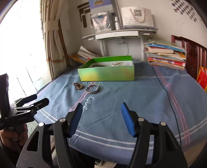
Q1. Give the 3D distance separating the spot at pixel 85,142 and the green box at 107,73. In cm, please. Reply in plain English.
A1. In the real scene, the spot at pixel 85,142 and the green box at 107,73 are separated by 28.7cm, point to point.

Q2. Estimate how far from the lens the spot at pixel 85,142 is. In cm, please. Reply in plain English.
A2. In this image, the depth of the spot at pixel 85,142 is roughly 15.1cm.

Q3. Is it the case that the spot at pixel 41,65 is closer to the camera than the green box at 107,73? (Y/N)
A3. N

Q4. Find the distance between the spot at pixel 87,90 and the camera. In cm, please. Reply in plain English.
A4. Seen from the camera, the spot at pixel 87,90 lies at a depth of 34.5cm.

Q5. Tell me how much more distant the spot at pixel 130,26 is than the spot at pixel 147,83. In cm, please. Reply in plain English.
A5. Relative to the spot at pixel 147,83, the spot at pixel 130,26 is further back by 5.3cm.

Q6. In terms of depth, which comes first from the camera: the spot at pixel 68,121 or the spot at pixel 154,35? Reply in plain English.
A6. For the spot at pixel 68,121 versus the spot at pixel 154,35, closer to the camera is the spot at pixel 68,121.

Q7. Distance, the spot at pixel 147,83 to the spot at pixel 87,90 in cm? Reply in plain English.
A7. The spot at pixel 87,90 lies at a distance from the spot at pixel 147,83 of about 26.5cm.

